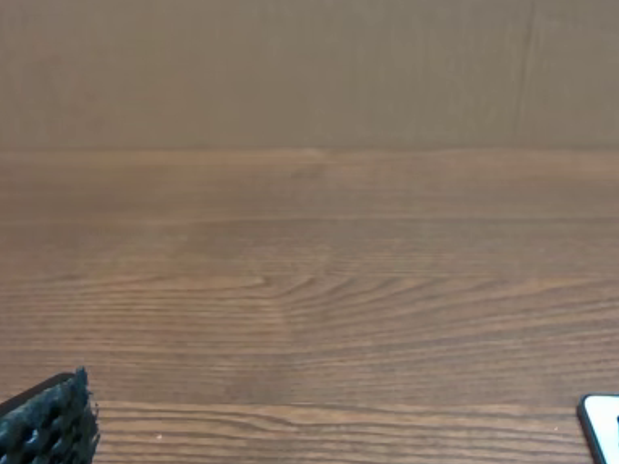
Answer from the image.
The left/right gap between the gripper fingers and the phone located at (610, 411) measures 0.05 meters right.
